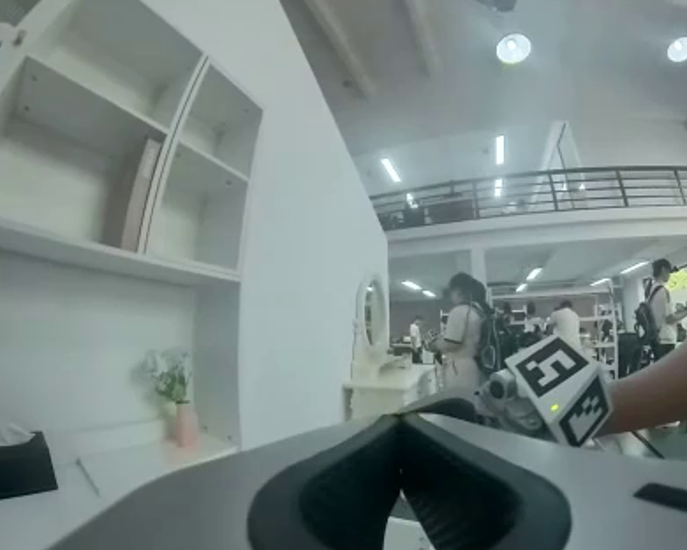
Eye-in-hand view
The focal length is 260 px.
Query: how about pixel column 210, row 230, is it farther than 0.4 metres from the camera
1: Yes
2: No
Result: 1
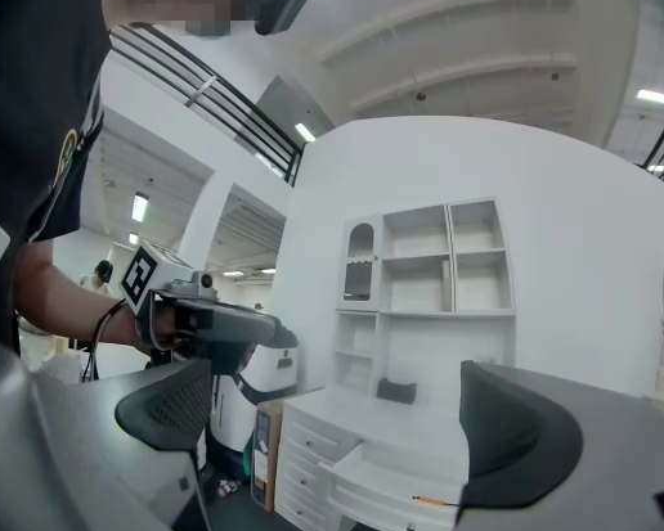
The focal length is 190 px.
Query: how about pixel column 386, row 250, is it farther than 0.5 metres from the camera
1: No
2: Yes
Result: 2
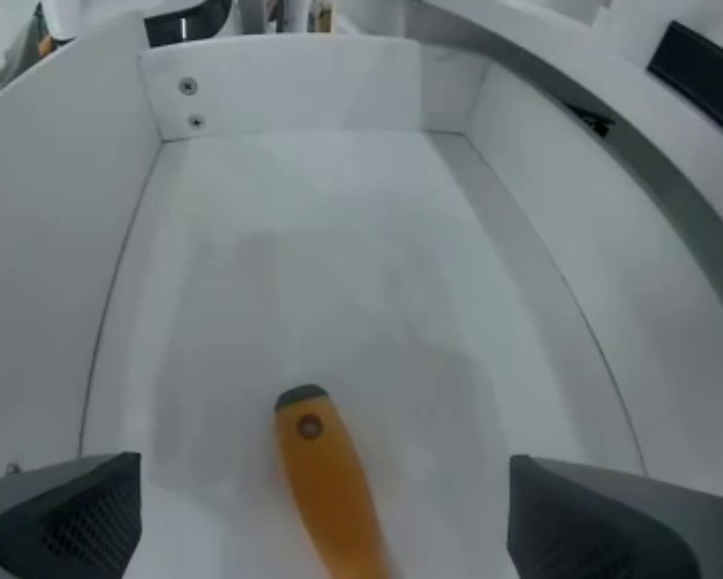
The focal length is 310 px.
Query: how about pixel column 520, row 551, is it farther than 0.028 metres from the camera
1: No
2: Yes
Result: 2
